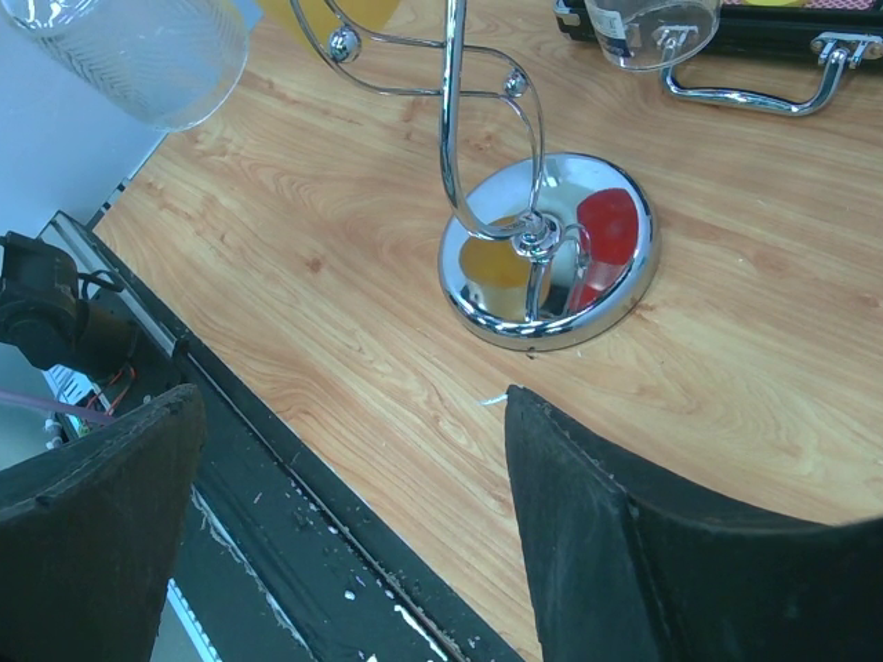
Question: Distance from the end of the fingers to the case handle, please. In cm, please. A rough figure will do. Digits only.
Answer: 38

